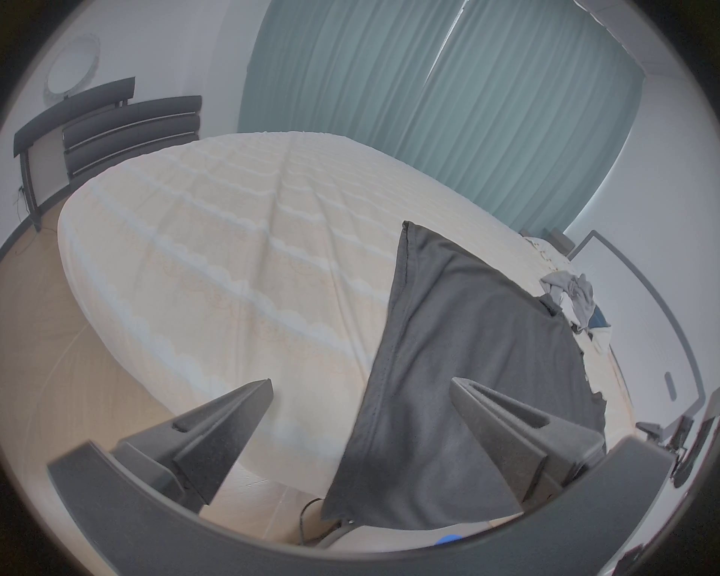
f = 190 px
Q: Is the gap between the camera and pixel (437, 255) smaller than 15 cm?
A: no
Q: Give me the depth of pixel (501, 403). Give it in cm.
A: 6.0 cm
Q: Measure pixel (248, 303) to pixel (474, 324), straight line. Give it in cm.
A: 25.2 cm
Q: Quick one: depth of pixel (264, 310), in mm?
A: 147 mm
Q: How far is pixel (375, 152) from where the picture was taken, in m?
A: 0.967 m
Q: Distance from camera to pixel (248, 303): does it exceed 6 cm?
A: yes
